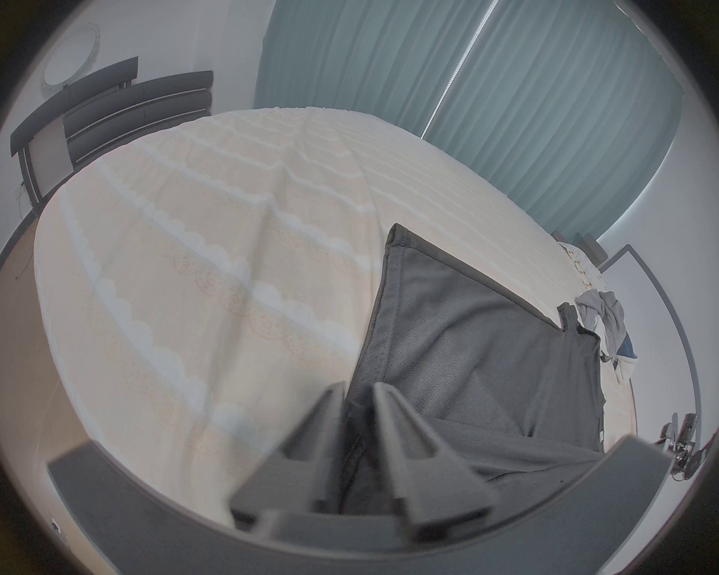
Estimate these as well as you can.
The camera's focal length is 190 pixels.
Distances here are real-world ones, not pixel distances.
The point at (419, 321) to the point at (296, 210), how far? Roughly 15.6 centimetres
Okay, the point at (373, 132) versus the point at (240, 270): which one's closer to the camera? The point at (240, 270)
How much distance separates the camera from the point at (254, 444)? Roughly 7.7 centimetres
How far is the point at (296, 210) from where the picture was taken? Roughly 18.3 centimetres
